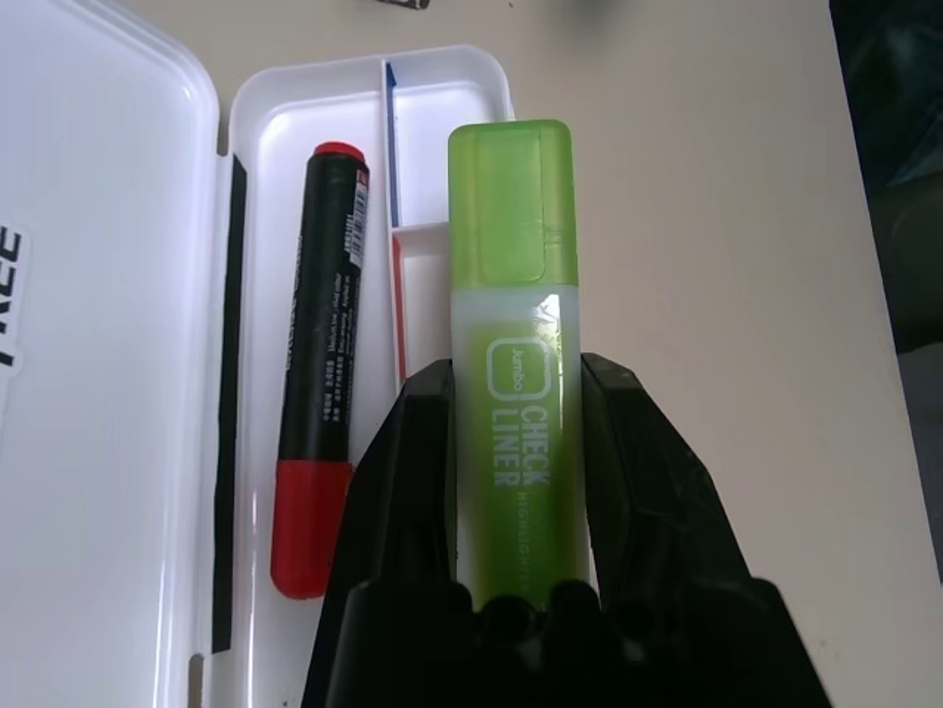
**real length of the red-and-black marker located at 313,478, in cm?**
I make the red-and-black marker located at 313,478 about 12.5 cm.

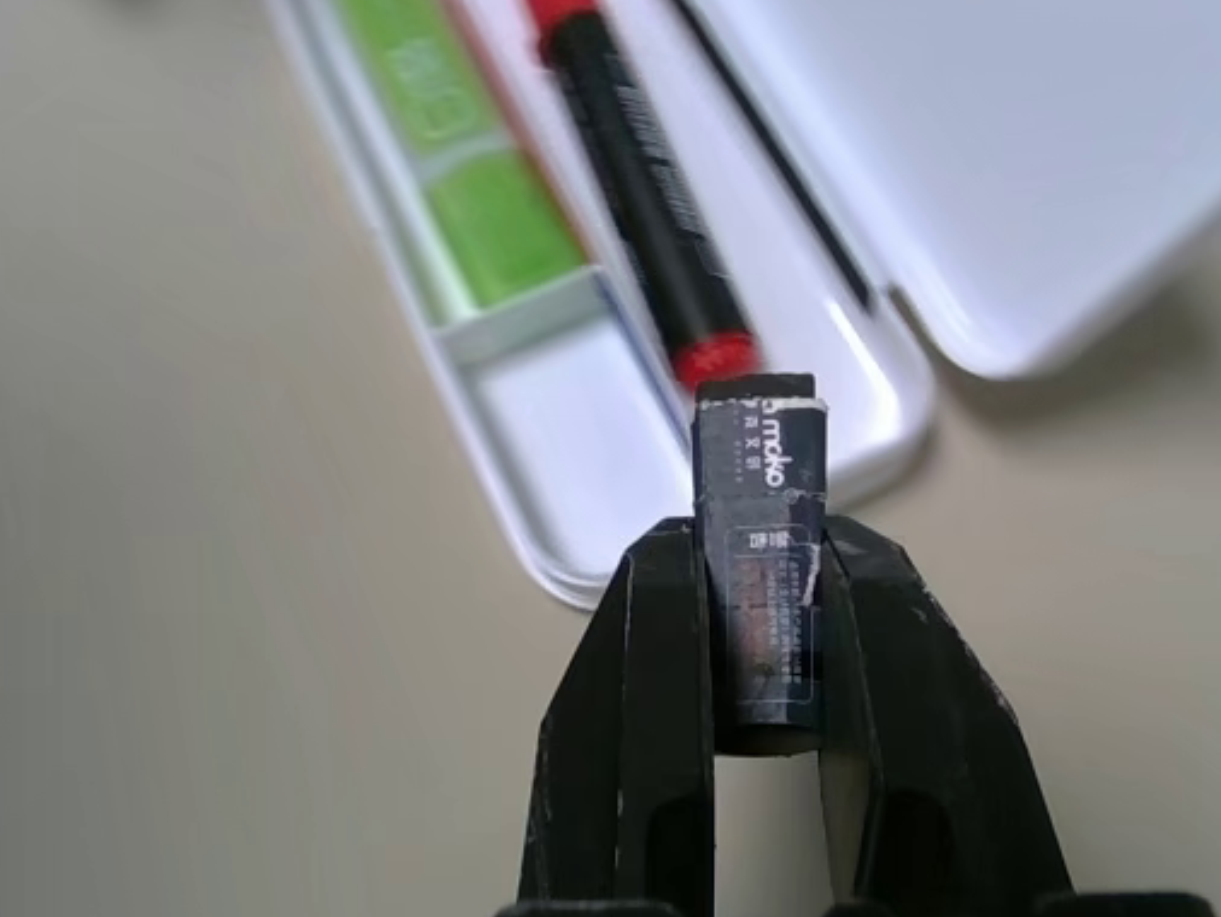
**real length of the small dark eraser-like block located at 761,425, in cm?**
I make the small dark eraser-like block located at 761,425 about 4.6 cm.

